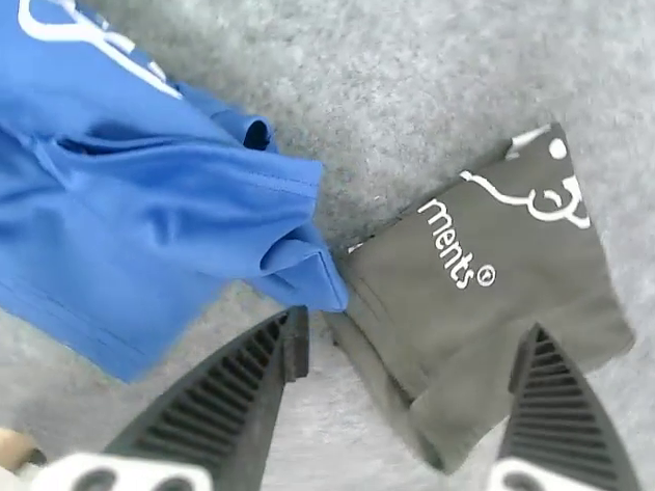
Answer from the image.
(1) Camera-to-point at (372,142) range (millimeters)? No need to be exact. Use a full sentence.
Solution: The point at (372,142) lies at roughly 261 mm from the camera.
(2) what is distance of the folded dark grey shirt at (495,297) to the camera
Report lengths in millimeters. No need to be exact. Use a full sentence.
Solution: The range from the camera to the folded dark grey shirt at (495,297) is 287 mm.
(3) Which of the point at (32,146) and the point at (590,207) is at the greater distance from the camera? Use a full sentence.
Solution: Comparing the point at (32,146) with the point at (590,207), the object at greater depth is the point at (590,207).
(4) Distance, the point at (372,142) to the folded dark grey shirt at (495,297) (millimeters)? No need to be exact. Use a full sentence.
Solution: The actual distance between the point at (372,142) and the folded dark grey shirt at (495,297) is close to 122 mm.
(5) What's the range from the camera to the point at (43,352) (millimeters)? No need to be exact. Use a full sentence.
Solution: The estimated depth of the point at (43,352) from the camera is 252 mm.
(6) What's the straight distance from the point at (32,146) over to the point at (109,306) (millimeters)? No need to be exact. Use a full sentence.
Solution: The distance from the point at (32,146) to the point at (109,306) is 88 mm.
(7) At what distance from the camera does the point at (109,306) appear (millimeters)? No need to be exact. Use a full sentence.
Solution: From where the picture was taken, the point at (109,306) is about 252 mm away.
